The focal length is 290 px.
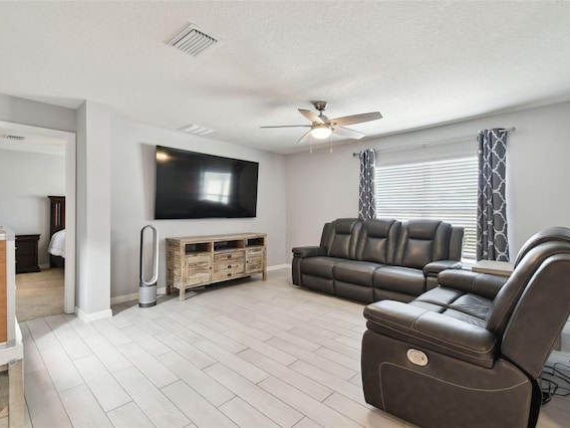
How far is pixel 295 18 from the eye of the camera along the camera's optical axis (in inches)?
73.9

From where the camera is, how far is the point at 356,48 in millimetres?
2223

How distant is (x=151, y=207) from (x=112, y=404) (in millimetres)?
2908

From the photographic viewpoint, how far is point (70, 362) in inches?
95.8

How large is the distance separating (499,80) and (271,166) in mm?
4172

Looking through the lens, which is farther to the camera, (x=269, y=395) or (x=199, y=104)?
(x=199, y=104)

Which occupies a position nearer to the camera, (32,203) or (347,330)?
(347,330)

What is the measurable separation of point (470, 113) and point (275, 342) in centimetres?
358

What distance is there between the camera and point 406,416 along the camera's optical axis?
1634 millimetres

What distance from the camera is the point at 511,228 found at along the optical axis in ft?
11.8

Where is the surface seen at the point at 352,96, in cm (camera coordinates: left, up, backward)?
(-74, 127, -316)

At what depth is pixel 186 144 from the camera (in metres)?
4.77

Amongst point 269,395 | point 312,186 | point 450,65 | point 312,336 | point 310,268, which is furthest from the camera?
point 312,186

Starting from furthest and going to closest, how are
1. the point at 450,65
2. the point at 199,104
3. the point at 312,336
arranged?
the point at 199,104, the point at 312,336, the point at 450,65

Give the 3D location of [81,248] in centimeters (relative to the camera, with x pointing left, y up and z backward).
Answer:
(234, -40, -345)

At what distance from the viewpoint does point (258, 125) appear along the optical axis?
165 inches

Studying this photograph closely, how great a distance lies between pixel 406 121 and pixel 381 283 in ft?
7.33

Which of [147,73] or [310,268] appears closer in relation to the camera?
[147,73]

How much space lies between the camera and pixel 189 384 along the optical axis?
82.9 inches

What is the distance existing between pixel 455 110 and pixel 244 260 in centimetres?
371

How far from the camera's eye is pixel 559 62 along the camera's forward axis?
2.38 metres

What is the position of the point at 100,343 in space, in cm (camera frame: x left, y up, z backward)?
(171, -120, -277)

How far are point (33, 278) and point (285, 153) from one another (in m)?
5.20
